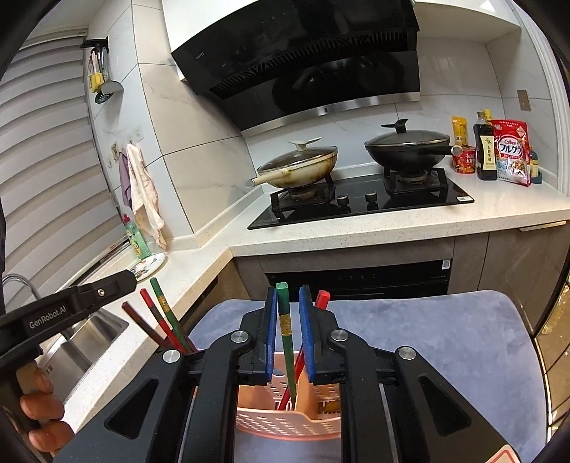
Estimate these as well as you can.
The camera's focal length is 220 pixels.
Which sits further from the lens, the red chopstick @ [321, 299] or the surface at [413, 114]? Looks like the surface at [413, 114].
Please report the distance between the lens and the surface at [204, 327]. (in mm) 462 millimetres.
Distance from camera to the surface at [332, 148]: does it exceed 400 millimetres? yes
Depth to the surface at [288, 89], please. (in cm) About 79.1 centimetres from the camera.
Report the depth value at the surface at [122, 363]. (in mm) I'd estimate 313 millimetres.
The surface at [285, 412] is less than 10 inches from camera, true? yes
